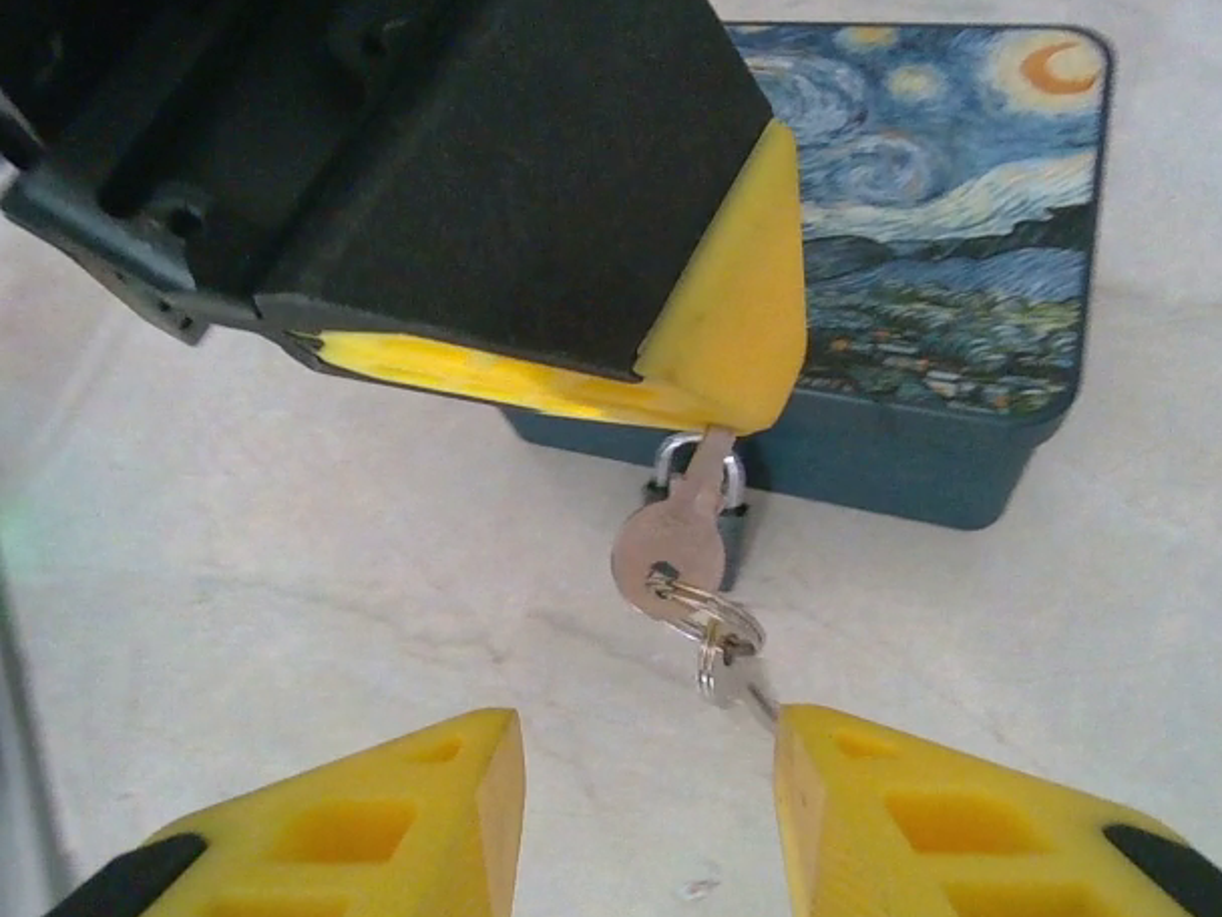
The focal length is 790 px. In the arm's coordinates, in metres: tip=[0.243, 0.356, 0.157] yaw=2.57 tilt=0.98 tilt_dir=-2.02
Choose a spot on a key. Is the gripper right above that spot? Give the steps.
Key: at (658, 549)
Spot straight below the gripper: (746, 827)
Offset right in the picture ≈ 0.002 m
Offset up in the picture ≈ 0.026 m
Picture right, in the arm's axes = (cos(yaw), sin(yaw)) = (cos(2.57), sin(2.57)) = (-0.841, 0.541)
Picture up, in the arm's axes = (-sin(yaw), cos(yaw)) = (-0.541, -0.841)
Move = offset right · picture right + offset up · picture up = 0.002 · (-0.841, 0.541) + 0.026 · (-0.541, -0.841) = (-0.016, -0.021) m
New position = tip + move = (0.243, 0.356) + (-0.016, -0.021) = (0.227, 0.335) m
Distance to move = √((-0.016)² + (-0.021)²) = 0.026 m
Lined up (within 0.02 m)? 0.026 ≥ 0.02, so no
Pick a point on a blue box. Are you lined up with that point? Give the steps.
Blue box: at (945, 248)
Spot straight below the gripper: (746, 827)
Offset right in the picture ≈ 0.066 m
Offset up in the picture ≈ 0.123 m
Picture right, in the arm's axes = (cos(yaw), sin(yaw)) = (cos(2.57), sin(2.57)) = (-0.841, 0.541)
Picture up, in the arm's axes = (-sin(yaw), cos(yaw)) = (-0.541, -0.841)
Move = offset right · picture right + offset up · picture up = 0.066 · (-0.841, 0.541) + 0.123 · (-0.541, -0.841) = (-0.122, -0.068) m
New position = tip + move = (0.243, 0.356) + (-0.122, -0.068) = (0.121, 0.288) m
Distance to move = √((-0.122)² + (-0.068)²) = 0.140 m
Lined up (within 0.02 m)? 0.140 ≥ 0.02, so no
